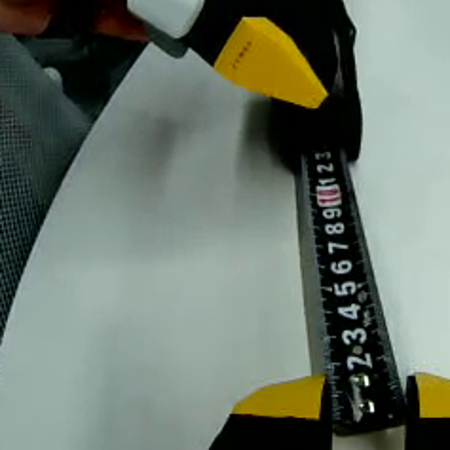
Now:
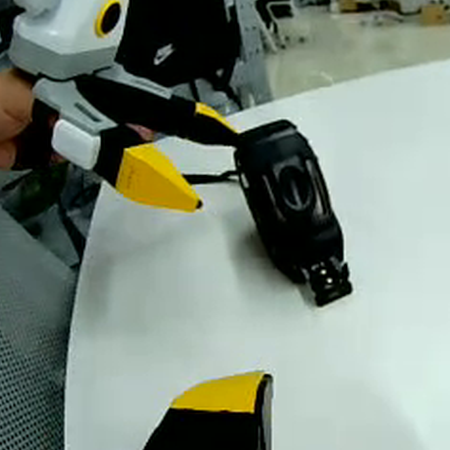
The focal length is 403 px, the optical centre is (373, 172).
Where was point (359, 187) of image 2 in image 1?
[410, 86]
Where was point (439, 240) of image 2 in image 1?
out of view
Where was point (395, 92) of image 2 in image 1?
out of view
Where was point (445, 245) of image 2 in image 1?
out of view
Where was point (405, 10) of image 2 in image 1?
out of view
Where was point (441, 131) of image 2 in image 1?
out of view
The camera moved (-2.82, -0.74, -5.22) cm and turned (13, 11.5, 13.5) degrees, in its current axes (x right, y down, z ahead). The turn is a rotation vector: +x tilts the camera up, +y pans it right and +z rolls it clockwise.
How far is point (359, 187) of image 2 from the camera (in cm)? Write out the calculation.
In image 1: (410, 86)
Lens distortion: small
Corrected for the turn = (410, 86) rotated by (-13, -11.5, -13.5) degrees = (319, 181)
Parallax in x = 319 − 359 = -40 px
Pixels from centre = 319 − 373 = -54 px
Depth = (focal length × move right − pixels from centre × move ahead) / parallax = (403 × (-2.82) − (-54) × (-5.22)) / (-40) = (-1136.46 − 281.88) / (-40) = -1418.34 / (-40) = 35.5 cm
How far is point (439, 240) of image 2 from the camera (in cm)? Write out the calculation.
In image 1: out of view, so can't triangulate
Depth by eye ≈ 27.9 cm
